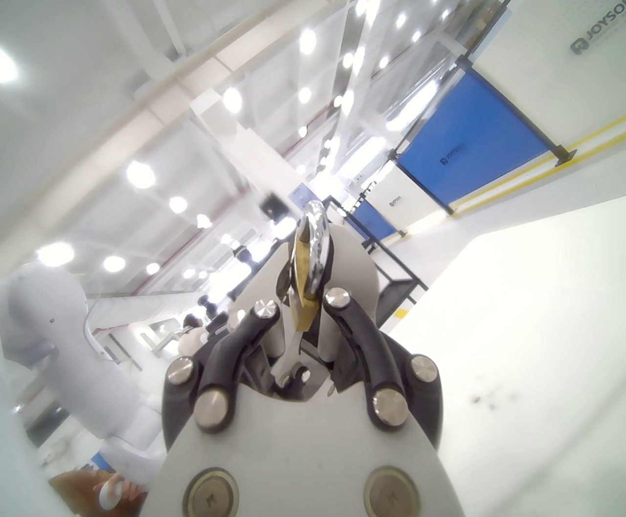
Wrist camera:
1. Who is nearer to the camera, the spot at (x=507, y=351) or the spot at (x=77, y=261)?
Between the spot at (x=507, y=351) and the spot at (x=77, y=261), the one closer to the camera is the spot at (x=507, y=351).
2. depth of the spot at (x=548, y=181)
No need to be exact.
The spot at (x=548, y=181) sits 1.7 m from the camera.
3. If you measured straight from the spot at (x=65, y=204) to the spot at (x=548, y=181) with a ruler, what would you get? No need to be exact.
As the crow flies, the spot at (x=65, y=204) to the spot at (x=548, y=181) is 4.3 m.
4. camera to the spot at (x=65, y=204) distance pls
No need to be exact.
The spot at (x=65, y=204) appears at a camera distance of 2.2 m.
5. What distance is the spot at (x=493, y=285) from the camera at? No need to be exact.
The depth of the spot at (x=493, y=285) is 0.4 m.
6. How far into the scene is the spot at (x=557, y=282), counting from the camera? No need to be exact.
The spot at (x=557, y=282) sits 0.3 m from the camera.
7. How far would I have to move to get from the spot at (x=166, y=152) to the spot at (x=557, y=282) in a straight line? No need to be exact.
The actual distance between the spot at (x=166, y=152) and the spot at (x=557, y=282) is close to 3.7 m.
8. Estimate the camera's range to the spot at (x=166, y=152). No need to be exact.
From the lens, the spot at (x=166, y=152) is about 3.0 m away.
